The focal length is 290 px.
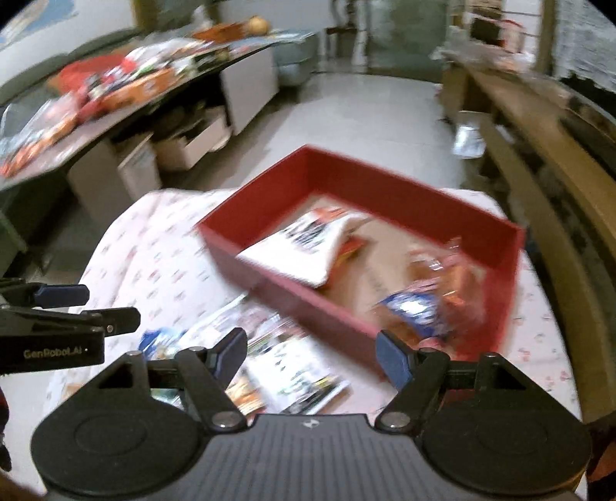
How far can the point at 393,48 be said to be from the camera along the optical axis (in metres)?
1.831

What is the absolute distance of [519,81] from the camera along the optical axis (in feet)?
1.937

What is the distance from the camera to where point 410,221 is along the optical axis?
1.086 ft

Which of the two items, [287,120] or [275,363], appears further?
[287,120]

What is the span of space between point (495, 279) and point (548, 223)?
17.6 centimetres

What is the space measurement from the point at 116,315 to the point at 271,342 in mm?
133

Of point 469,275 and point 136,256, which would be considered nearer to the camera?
point 469,275

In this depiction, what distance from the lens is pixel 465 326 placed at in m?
0.225

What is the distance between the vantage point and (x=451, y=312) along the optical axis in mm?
222

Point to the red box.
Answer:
(293, 293)

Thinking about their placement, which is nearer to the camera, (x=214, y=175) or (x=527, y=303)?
(x=527, y=303)

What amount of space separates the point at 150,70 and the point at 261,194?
0.801 m

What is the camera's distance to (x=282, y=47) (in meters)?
1.141

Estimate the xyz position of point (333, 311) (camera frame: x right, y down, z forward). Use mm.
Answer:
(16, 29, 199)

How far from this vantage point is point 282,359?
0.761 feet

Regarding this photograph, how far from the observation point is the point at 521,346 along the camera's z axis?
0.231m

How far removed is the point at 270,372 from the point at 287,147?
103.9 cm

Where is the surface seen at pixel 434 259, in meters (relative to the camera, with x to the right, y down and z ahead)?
(0.122, -0.009, 0.265)

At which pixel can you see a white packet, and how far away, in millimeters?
(304, 251), 235 millimeters
